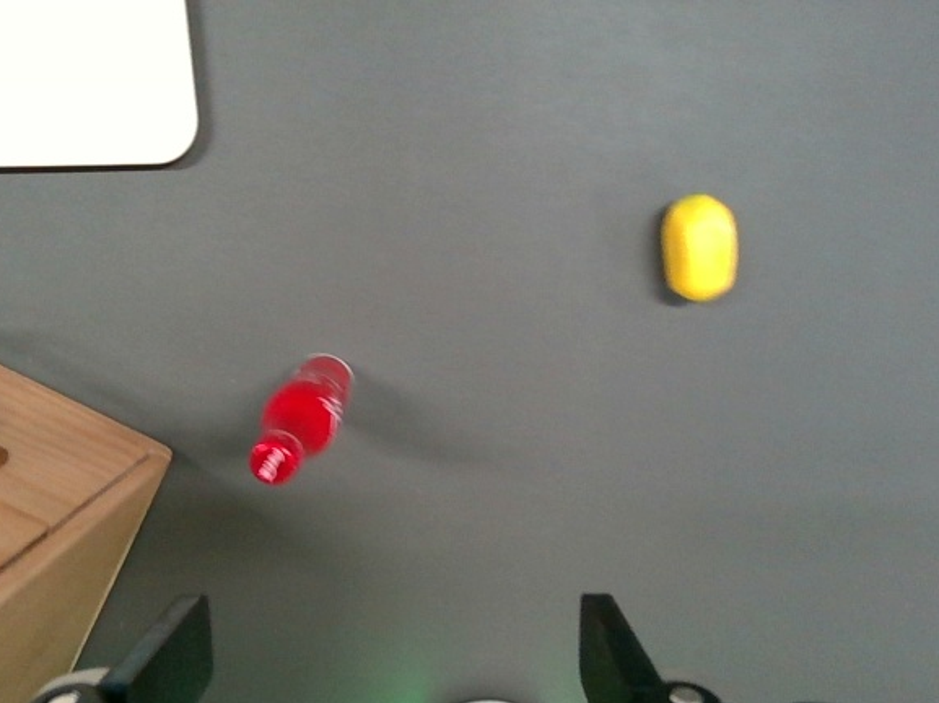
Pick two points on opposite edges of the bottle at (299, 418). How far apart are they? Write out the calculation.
True size ≈ 5.2 cm
Edge pixels: (274, 394), (328, 445)
Size in pixels = √((328 − 274)² + (445 − 394)²) = 74 px
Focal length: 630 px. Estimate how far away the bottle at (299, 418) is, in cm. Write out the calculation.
Depth = focal length × true size ÷ size in pixels = 630 × 5.2 ÷ 74 = 44.3 cm
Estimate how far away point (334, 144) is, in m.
0.495
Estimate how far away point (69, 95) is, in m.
0.477
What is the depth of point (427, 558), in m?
0.595
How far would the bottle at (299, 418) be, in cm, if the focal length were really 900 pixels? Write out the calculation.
Depth = focal length × true size ÷ size in pixels = 900 × 5.2 ÷ 74 = 63.2 cm
